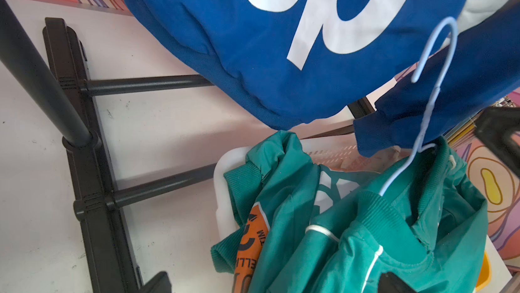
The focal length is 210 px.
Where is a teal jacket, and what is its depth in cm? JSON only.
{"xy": [345, 234], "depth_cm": 14.5}
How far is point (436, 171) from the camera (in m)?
0.22
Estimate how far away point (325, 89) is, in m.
0.23
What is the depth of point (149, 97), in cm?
34.4
